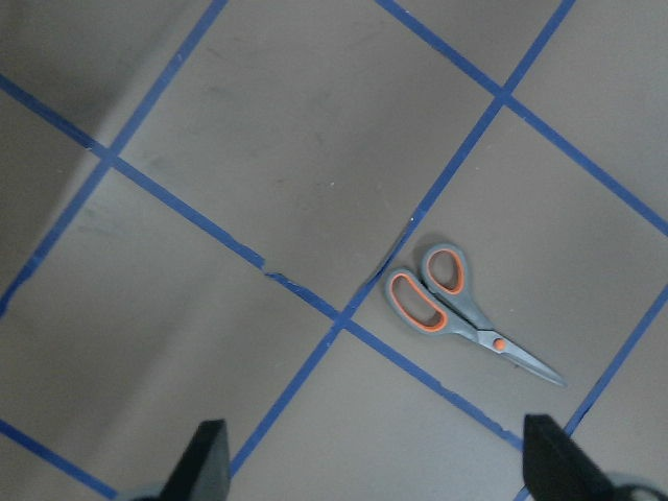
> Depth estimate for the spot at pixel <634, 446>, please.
0.456 meters
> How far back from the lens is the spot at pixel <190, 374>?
0.415 meters
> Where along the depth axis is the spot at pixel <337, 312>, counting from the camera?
0.421 meters
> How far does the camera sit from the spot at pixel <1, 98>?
0.383 meters
